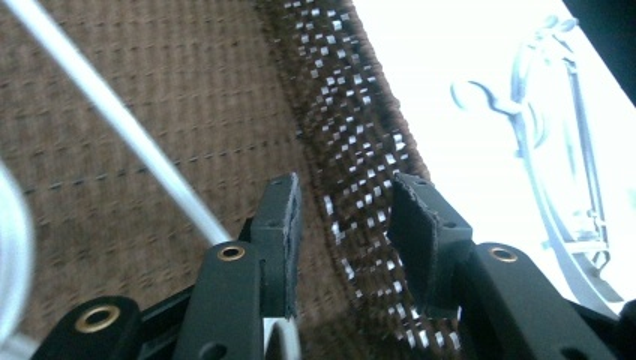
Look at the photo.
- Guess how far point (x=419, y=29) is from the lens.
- ~15.7 in
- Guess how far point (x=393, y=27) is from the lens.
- ~15.0 in
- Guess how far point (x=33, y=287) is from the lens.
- ~7.2 in
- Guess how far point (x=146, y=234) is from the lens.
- ~8.3 in
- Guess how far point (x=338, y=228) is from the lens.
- ~9.7 in
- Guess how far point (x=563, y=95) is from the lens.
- ~18.1 in
